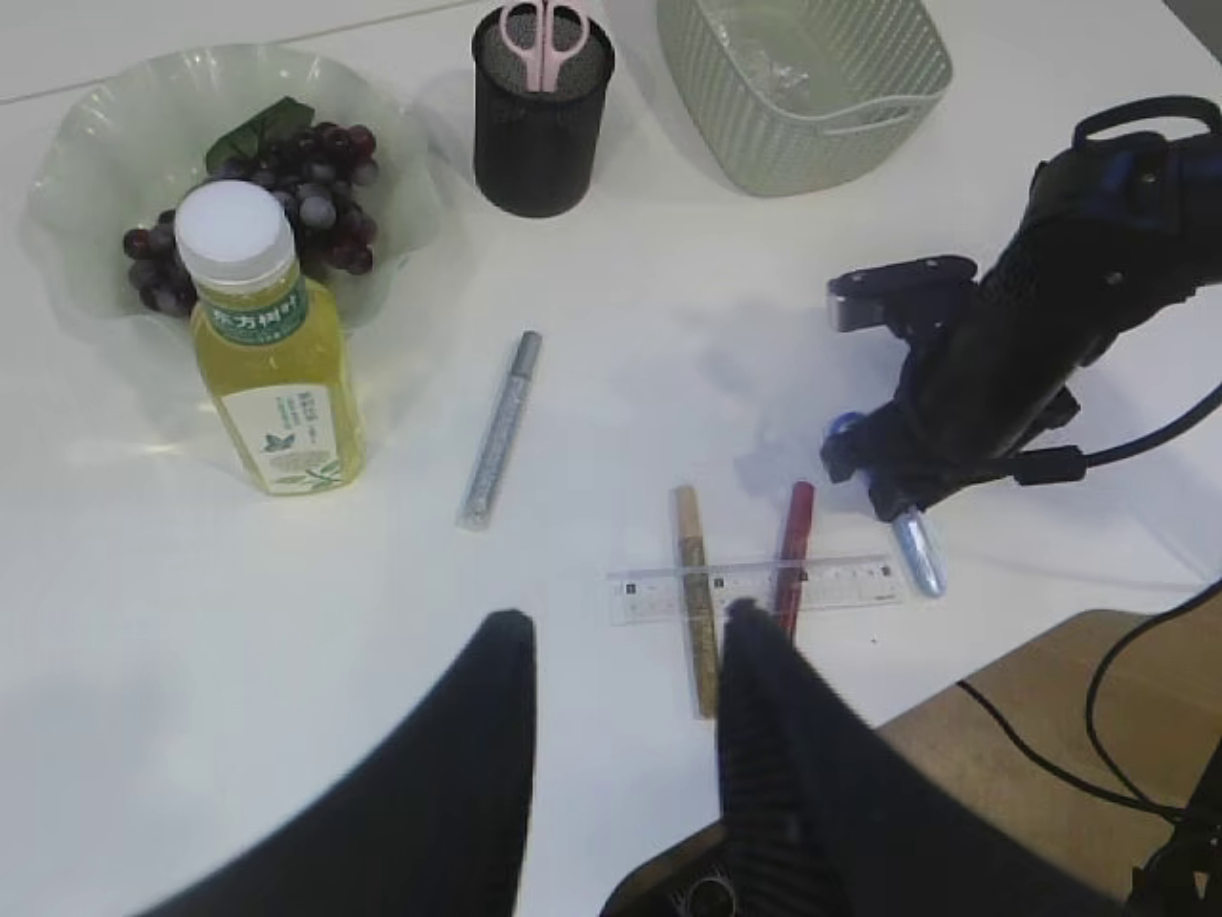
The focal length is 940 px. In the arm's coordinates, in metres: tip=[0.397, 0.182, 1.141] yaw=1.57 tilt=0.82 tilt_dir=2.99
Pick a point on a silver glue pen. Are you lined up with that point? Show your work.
Silver glue pen: pixel (489, 469)
Where the gripper would land if lowered vertically: (495, 817)
Error right in the picture ≈ -0.015 m
Error up in the picture ≈ 0.181 m
Picture right, in the arm's axes = (cos(yaw), sin(yaw)) = (cos(1.57), sin(1.57)) = (0.001, 1.000)
Picture up, in the arm's axes = (-sin(yaw), cos(yaw)) = (-1.000, 0.001)
Move = error right × picture right + error up × picture up = -0.015 × (0.001, 1.000) + 0.181 × (-1.000, 0.001) = (-0.181, -0.015) m
Target = tip + move = (0.397, 0.182) + (-0.181, -0.015) = (0.216, 0.167) m
Length of the move = √((-0.181)² + (-0.015)²) = 0.182 m
Lined up (within 0.02 m)? 0.182 ≥ 0.02, so no
